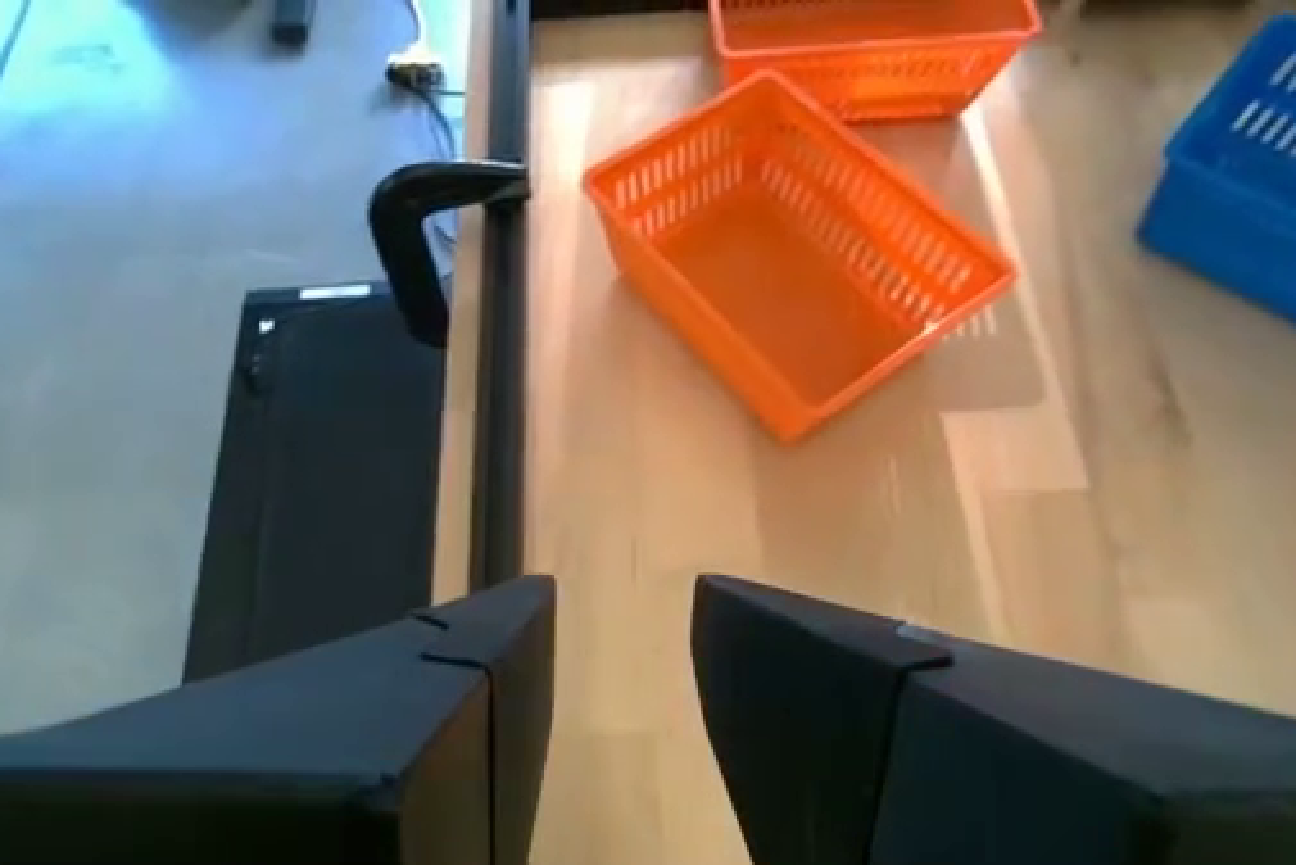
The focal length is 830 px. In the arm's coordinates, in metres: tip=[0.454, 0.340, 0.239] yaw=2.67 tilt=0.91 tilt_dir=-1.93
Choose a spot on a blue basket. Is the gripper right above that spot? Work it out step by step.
Blue basket: at (1253, 216)
Spot straight below the gripper: (676, 860)
Offset right in the image: about 0.270 m
Offset up in the image: about 0.244 m
Image right, in the arm's axes = (cos(yaw), sin(yaw)) = (cos(2.67), sin(2.67)) = (-0.891, 0.454)
Image up, in the arm's axes = (-sin(yaw), cos(yaw)) = (-0.454, -0.891)
Move = offset right * image right + offset up * image up = 0.270 * (-0.891, 0.454) + 0.244 * (-0.454, -0.891) = (-0.351, -0.095) m
Target = tip + move = (0.454, 0.340) + (-0.351, -0.095) = (0.103, 0.245) m
Distance to move = sqrt((-0.351)^2 + (-0.095)^2) = 0.364 m
Lined up (within 0.02 m)? 0.364 >= 0.02, so no
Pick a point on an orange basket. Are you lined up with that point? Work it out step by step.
Orange basket: at (804, 265)
Spot straight below the gripper: (676, 860)
Offset right in the image: about 0.085 m
Offset up in the image: about 0.269 m
Image right, in the arm's axes = (cos(yaw), sin(yaw)) = (cos(2.67), sin(2.67)) = (-0.891, 0.454)
Image up, in the arm's axes = (-sin(yaw), cos(yaw)) = (-0.454, -0.891)
Move = offset right * image right + offset up * image up = 0.085 * (-0.891, 0.454) + 0.269 * (-0.454, -0.891) = (-0.198, -0.201) m
Target = tip + move = (0.454, 0.340) + (-0.198, -0.201) = (0.256, 0.139) m
Distance to move = sqrt((-0.198)^2 + (-0.201)^2) = 0.282 m
Lined up (within 0.02 m)? 0.282 >= 0.02, so no
